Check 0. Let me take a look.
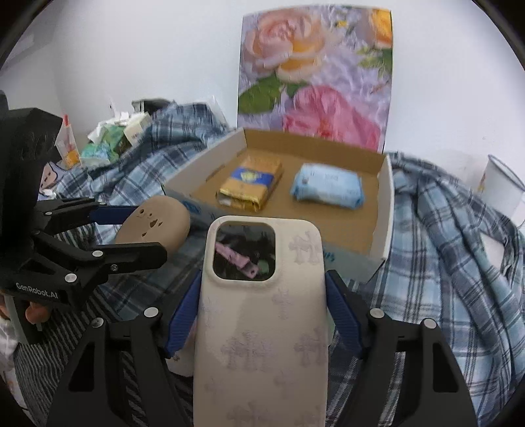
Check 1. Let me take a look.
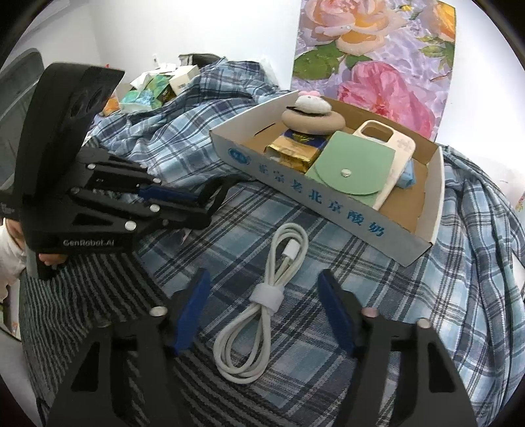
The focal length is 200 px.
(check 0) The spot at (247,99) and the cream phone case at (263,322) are 40.2 cm apart.
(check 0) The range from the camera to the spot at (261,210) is 22.7 cm.
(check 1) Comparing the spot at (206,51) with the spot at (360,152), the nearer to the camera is the spot at (360,152).
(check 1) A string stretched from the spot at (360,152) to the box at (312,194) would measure 7.2 cm.
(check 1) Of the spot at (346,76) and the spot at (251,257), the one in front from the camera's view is the spot at (251,257).
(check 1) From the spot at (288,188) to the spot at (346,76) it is 26.6 cm.
